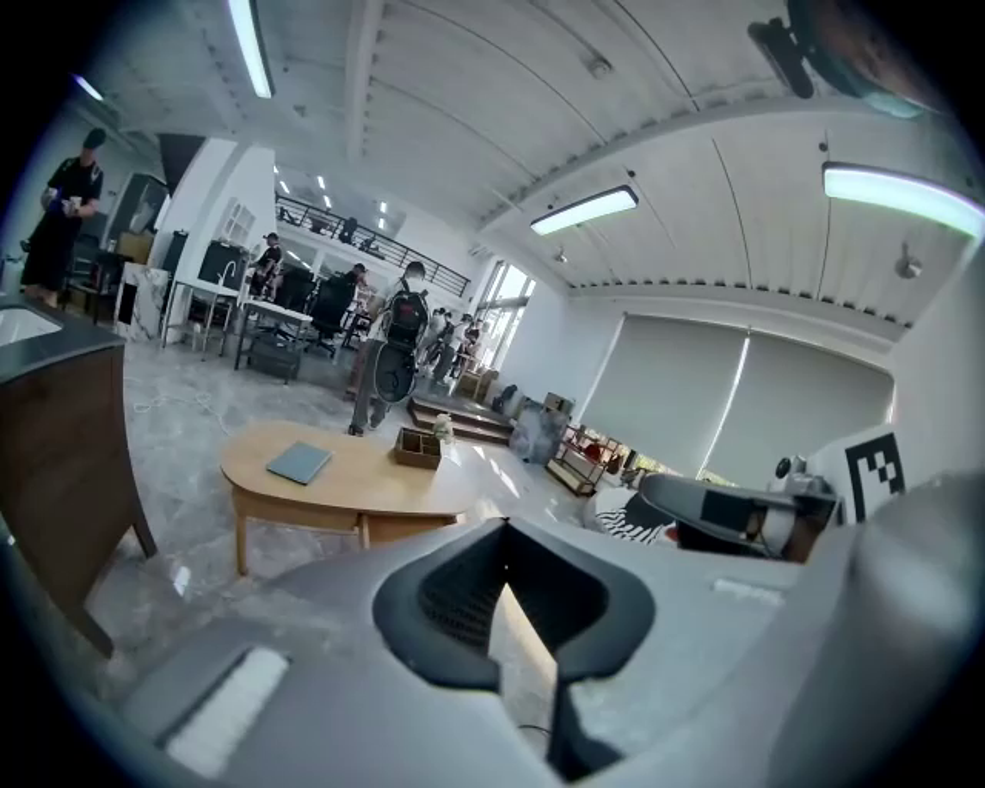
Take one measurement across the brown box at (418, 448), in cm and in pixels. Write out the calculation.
Real size ≈ 21.4 cm
Opposite edges: (396, 444), (440, 453)
Apparent size = sqrt((440 - 396)^2 + (453 - 444)^2) = 45 px
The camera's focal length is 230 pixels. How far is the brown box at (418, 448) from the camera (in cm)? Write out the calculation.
Depth = focal length * real size / apparent size = 230 * 21.4 / 45 = 109.4 cm
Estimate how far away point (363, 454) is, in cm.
87.1
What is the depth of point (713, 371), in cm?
201.5
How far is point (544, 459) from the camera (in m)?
3.074
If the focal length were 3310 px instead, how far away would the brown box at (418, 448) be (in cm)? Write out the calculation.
Depth = focal length * real size / apparent size = 3310 * 21.4 / 45 = 1574.1 cm
